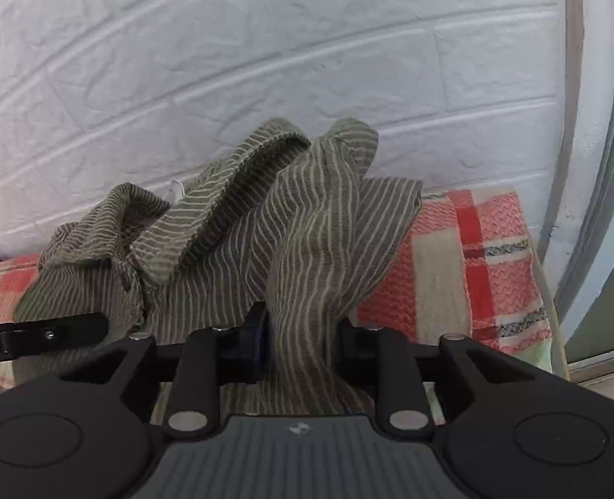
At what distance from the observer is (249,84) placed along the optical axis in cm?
24.9

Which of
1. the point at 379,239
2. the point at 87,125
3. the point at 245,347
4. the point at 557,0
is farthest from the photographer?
the point at 87,125

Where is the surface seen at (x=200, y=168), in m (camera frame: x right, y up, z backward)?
(-0.090, 0.068, -0.307)

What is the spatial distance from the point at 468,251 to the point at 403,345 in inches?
4.82

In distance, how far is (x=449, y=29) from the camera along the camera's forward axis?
0.678 feet

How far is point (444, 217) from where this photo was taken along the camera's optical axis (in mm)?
210

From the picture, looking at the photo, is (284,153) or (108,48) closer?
(284,153)

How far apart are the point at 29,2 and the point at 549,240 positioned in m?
0.529

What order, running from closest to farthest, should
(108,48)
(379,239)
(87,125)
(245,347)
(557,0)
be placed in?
1. (245,347)
2. (379,239)
3. (557,0)
4. (108,48)
5. (87,125)

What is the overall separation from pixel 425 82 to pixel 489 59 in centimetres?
5.2

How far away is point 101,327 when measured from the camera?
0.594 feet

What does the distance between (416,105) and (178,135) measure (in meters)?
0.186

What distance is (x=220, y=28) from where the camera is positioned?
0.216 metres

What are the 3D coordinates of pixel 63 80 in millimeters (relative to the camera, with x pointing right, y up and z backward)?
(-197, 133, -237)

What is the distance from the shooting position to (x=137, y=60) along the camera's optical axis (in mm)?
229

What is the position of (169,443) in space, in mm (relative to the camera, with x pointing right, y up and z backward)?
(-23, -33, -55)

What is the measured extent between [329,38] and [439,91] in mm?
88

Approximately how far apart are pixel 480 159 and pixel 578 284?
9.71 inches

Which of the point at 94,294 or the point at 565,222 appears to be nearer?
the point at 94,294

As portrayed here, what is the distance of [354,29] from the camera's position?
0.214 meters

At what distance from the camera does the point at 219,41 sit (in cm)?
22.3

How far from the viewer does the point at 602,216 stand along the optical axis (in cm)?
29.2
